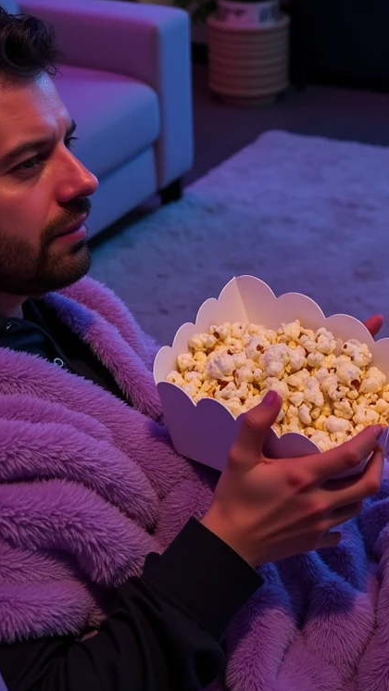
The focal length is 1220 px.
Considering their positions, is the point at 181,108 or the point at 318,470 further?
the point at 181,108

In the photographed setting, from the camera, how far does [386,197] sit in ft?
11.6

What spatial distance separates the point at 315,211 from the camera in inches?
136

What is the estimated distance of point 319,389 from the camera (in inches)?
49.9

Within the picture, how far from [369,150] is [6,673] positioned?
3.11 meters

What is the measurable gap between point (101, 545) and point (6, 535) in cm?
8

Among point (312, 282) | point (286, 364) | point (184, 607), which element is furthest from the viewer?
point (312, 282)

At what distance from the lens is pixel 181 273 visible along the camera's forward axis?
314cm

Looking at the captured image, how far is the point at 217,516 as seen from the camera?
1090 millimetres

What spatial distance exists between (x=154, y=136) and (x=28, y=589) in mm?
2453

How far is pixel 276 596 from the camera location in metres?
1.18

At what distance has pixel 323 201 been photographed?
3529 millimetres

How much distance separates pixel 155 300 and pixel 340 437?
1802mm

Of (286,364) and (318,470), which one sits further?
(286,364)

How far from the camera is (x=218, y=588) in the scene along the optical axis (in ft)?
3.48

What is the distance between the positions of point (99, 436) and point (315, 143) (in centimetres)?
295

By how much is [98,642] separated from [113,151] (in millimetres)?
2240

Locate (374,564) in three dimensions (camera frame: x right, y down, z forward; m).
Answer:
(0.18, 0.22, 1.27)

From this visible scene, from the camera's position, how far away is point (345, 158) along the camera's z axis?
151 inches

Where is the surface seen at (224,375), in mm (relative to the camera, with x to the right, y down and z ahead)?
(31, 31, 1278)

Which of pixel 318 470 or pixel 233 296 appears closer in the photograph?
pixel 318 470

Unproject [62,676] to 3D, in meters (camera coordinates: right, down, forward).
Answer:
(-0.10, 0.26, 1.00)

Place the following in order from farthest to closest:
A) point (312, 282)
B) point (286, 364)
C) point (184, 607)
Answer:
point (312, 282)
point (286, 364)
point (184, 607)
